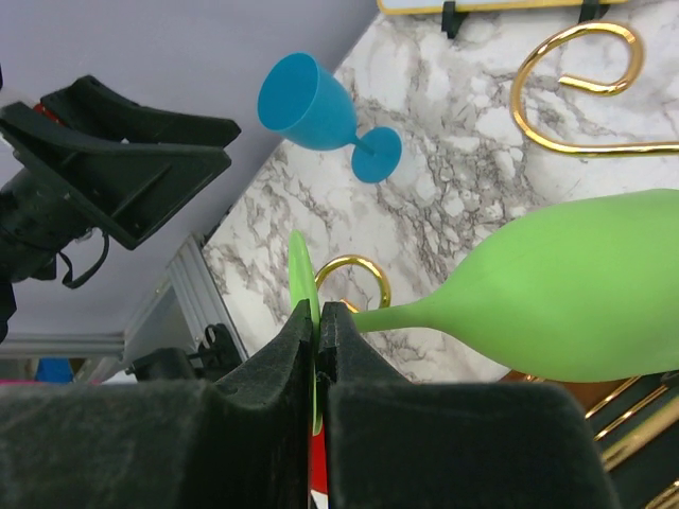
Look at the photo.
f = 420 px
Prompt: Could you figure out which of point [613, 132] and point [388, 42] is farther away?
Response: Point [388, 42].

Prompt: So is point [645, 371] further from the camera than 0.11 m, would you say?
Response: Yes.

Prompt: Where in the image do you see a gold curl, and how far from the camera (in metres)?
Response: [355, 278], 0.521 m

